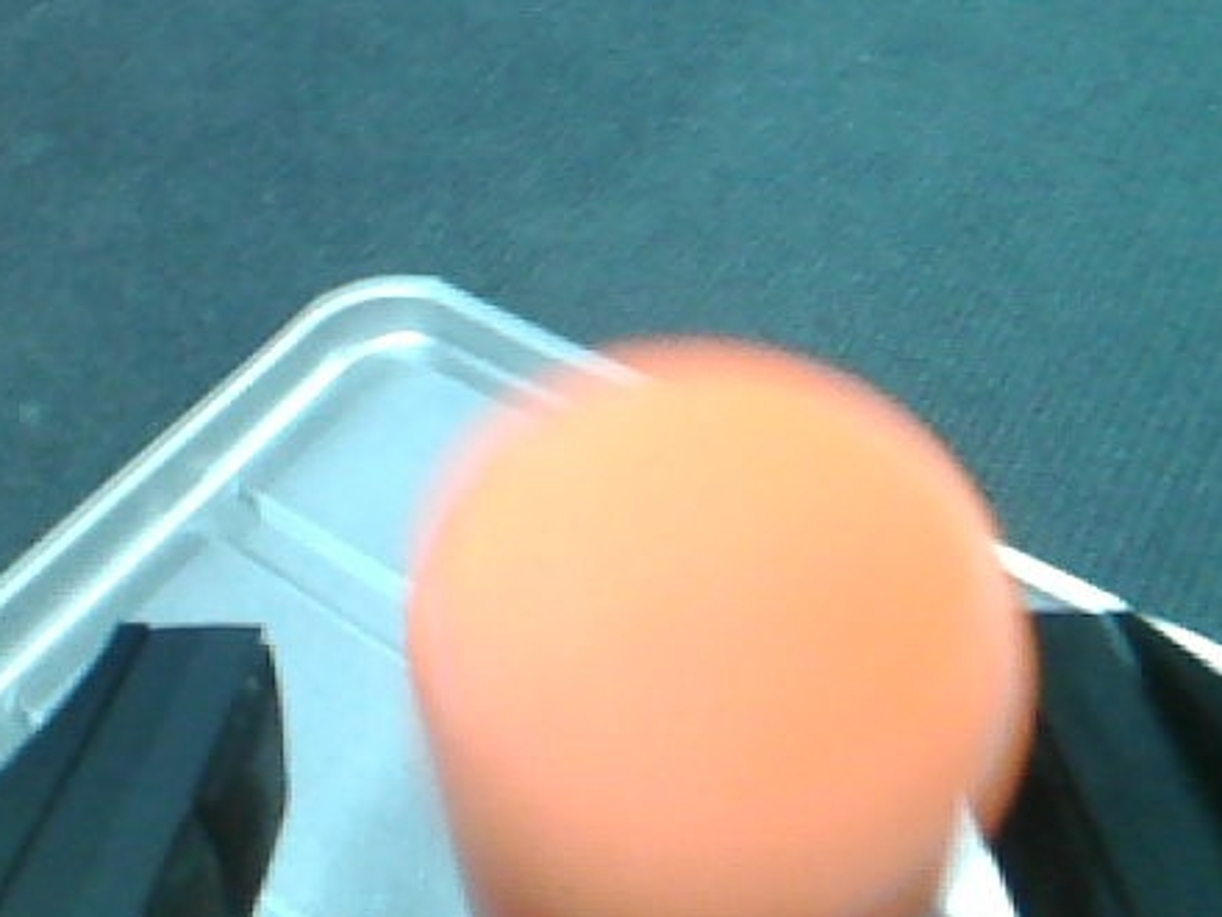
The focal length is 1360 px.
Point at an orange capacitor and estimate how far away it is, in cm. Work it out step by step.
Pixel: (723, 662)
Opposite edges: (417, 691), (1031, 691)
Size in the image = 1031 - 417 = 614 px
Physical size ≈ 3.7 cm
Depth = focal length * physical size / size in the image = 1360 * 3.7 / 614 = 8.2 cm
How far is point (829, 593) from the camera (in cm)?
8.3
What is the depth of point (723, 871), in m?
0.076
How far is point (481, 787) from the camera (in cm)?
8.4
